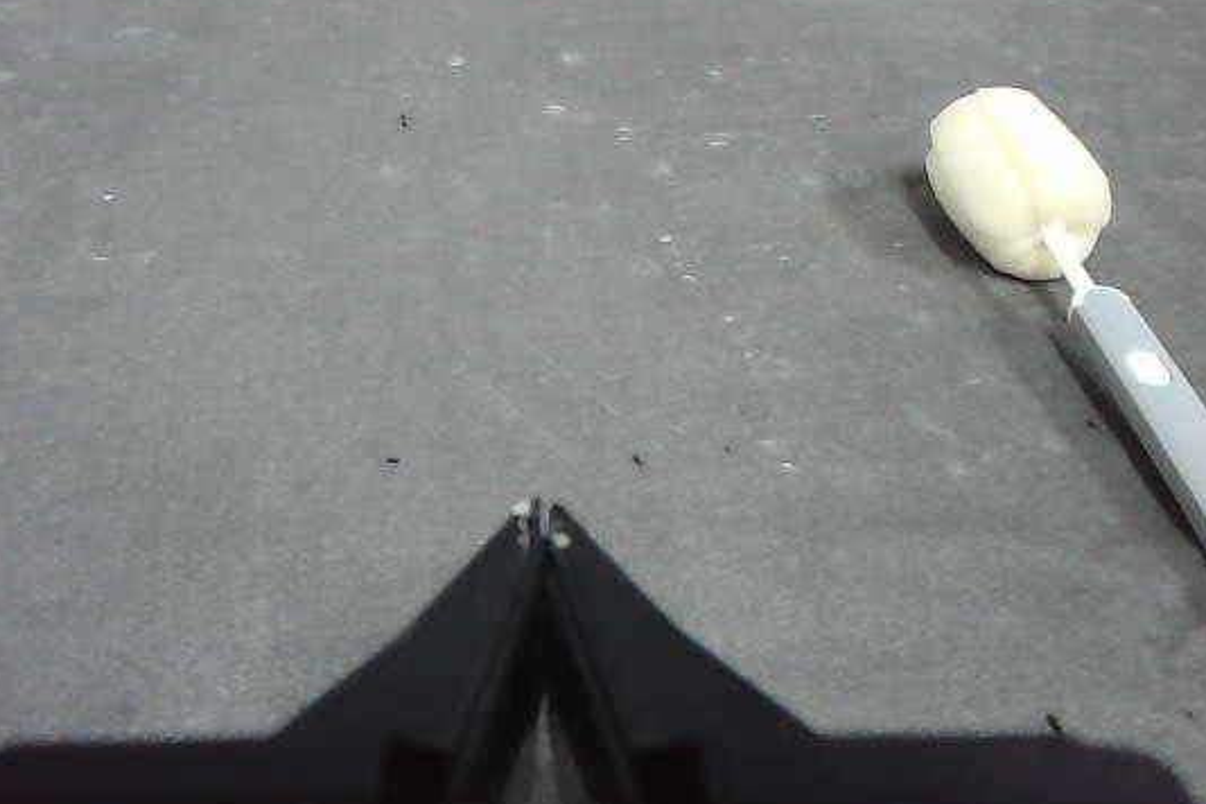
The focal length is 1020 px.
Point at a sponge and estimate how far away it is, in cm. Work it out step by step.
Position in the image: (1012, 175)
Endpoints: (944, 110), (1087, 254)
Apparent size = √((1087 - 944)² + (254 - 110)²) = 203 px
Physical size ≈ 7.8 cm
Distance = focal length · physical size / apparent size = 1020 · 7.8 / 203 = 39.2 cm
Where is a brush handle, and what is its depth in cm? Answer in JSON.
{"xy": [1159, 400], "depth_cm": 30.4}
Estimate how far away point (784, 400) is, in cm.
33.0
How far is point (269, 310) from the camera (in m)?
0.362
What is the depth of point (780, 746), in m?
0.057
